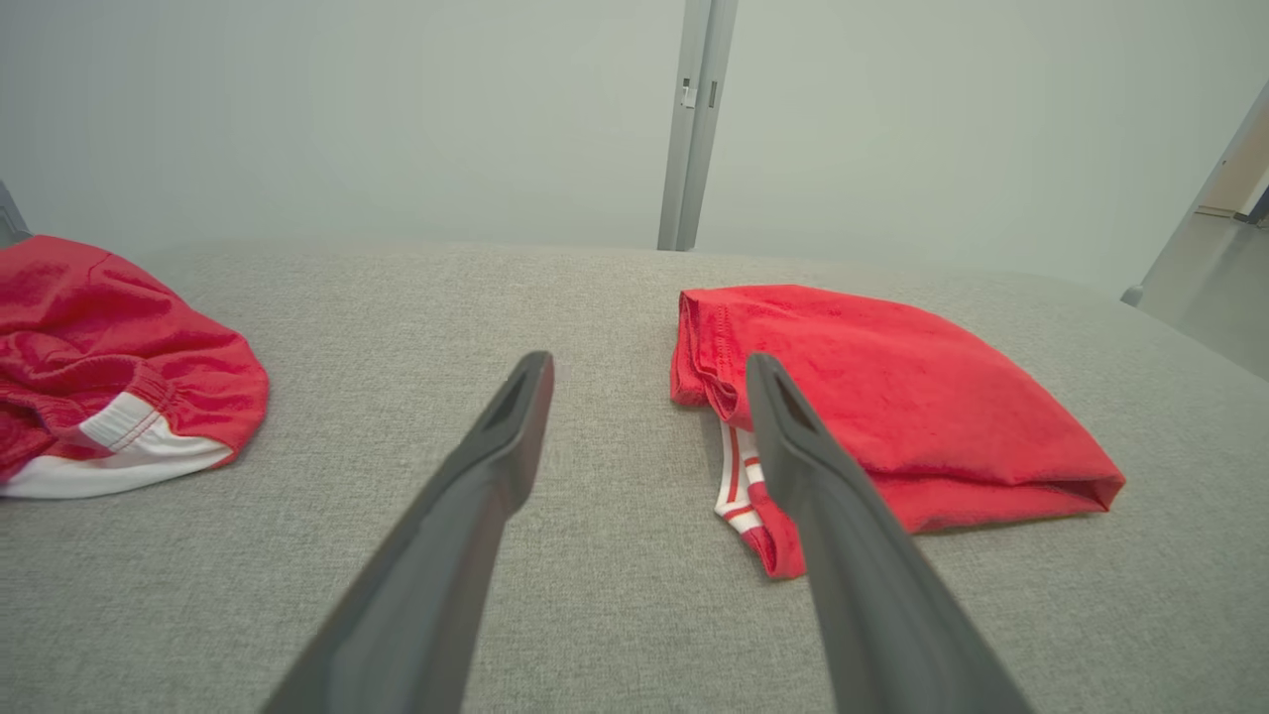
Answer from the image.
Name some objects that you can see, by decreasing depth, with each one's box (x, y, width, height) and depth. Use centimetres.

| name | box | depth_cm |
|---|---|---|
| red folded cloth | [671, 286, 453, 291] | 23.9 |
| red white garment | [715, 421, 90, 157] | 22.5 |

